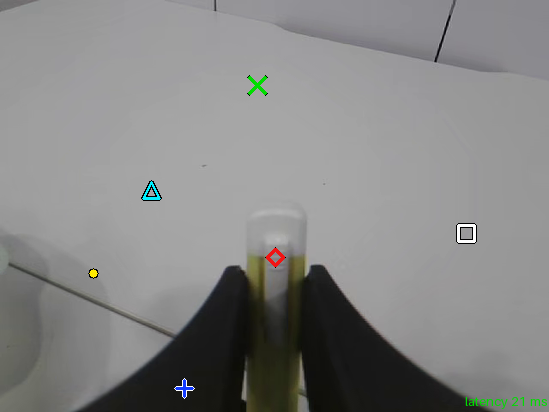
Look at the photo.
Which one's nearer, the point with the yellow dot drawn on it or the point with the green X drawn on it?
the point with the yellow dot drawn on it
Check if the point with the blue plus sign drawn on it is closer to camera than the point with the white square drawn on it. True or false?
true
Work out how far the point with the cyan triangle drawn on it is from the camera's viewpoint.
37.5 cm
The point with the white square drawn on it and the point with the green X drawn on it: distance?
32.3 cm
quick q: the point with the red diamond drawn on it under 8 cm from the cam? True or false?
false
